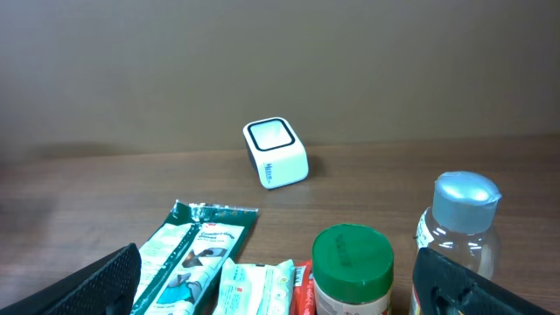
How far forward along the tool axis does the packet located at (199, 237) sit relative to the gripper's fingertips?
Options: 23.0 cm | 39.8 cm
23.0 cm
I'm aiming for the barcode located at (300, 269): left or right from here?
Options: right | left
right
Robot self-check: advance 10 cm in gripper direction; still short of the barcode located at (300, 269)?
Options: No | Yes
Yes
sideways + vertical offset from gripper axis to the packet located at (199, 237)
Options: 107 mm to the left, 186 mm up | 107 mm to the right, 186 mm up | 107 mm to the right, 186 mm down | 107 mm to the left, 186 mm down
107 mm to the left, 186 mm down
